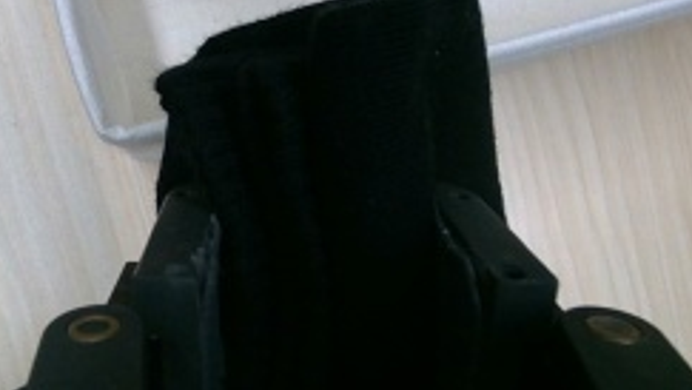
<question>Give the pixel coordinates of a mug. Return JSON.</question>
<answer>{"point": null}</answer>
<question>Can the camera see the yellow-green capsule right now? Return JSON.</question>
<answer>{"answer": false}</answer>
